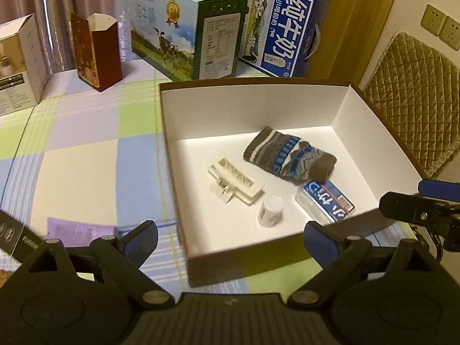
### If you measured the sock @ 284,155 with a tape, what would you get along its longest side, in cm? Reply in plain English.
Judging from the image, the sock @ 284,155 is about 13.8 cm long.

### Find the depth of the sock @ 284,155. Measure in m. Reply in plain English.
The sock @ 284,155 sits 0.398 m from the camera.

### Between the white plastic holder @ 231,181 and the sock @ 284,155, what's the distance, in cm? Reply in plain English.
The real-world distance between the white plastic holder @ 231,181 and the sock @ 284,155 is approximately 10.2 cm.

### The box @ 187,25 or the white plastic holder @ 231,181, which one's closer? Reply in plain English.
Comparing how far the white plastic holder @ 231,181 and the box @ 187,25 are from the camera, the nearer is the white plastic holder.

